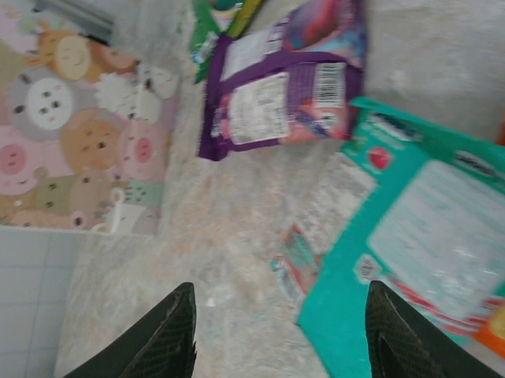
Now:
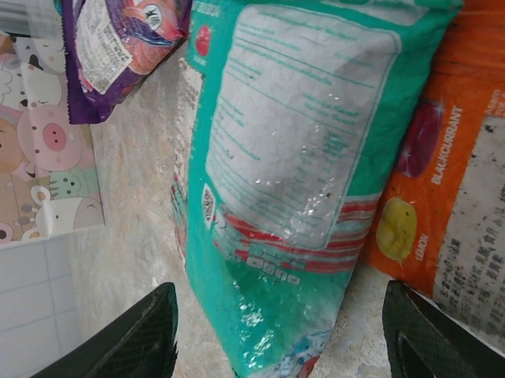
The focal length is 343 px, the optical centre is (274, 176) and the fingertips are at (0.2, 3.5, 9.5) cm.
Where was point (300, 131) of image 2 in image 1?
[475, 252]
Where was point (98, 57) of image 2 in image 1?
[254, 122]
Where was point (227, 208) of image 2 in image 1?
[397, 278]
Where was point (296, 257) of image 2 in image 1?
[440, 320]
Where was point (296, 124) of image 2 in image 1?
[474, 247]
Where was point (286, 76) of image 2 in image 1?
[470, 218]
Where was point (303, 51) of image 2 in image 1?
[485, 210]
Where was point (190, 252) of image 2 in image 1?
[318, 294]
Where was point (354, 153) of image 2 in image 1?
out of view
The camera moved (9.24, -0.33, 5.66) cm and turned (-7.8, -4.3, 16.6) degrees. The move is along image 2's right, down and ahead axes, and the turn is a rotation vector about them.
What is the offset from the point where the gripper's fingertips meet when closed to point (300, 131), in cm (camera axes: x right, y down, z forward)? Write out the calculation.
Same point in image 1: (475, 252)
Lens distortion: small
Without the rotation = (475, 252) rotated by (7.8, 4.3, -16.6) degrees = (516, 141)
Disparity in x = 516 − 300 = 216 px
Pixels from centre = 516 − 274 = 242 px
Depth = (focal length × move right − pixels from centre × move ahead) ÷ disparity = (343 × 9.24 − 242 × 5.66) ÷ 216 = (3169.32 − 1369.72) ÷ 216 = 1799.6 ÷ 216 = 8.3 cm
Right of the camera = (x − centre x) × depth ÷ focal length = (300 − 274) × 8.3 ÷ 343 = 0.6 cm
Down from the camera = (y − centre y) × depth ÷ focal length = (131 − 176) × 8.3 ÷ 343 = -1.1 cm
Offset = (right, down, depth) − fingertips = (0.6, -1.1, 8.3) − (0.2, 3.5, 9.5) = (0.4, -4.6, -1.2) cm
Between the fingers? no
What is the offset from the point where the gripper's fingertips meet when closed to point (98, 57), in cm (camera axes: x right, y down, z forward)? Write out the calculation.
Same point in image 1: (254, 122)
Lens distortion: small
Without the rotation = (254, 122) rotated by (7.8, 4.3, -16.6) degrees = (257, 78)
Disparity in x = 257 − 98 = 159 px
Pixels from centre = 257 − 274 = -17 px
Depth = (focal length × move right − pixels from centre × move ahead) ÷ disparity = (343 × 9.24 − (-17) × 5.66) ÷ 159 = (3169.32 − (-96.22)) ÷ 159 = 3265.54 ÷ 159 = 20.5 cm
Right of the camera = (x − centre x) × depth ÷ focal length = (98 − 274) × 20.5 ÷ 343 = -10.5 cm
Down from the camera = (y − centre y) × depth ÷ focal length = (57 − 176) × 20.5 ÷ 343 = -7.1 cm
Offset = (right, down, depth) − fingertips = (-10.5, -7.1, 20.5) − (0.2, 3.5, 9.5) = (-10.7, -10.6, 11.0) cm
Between the fingers? no
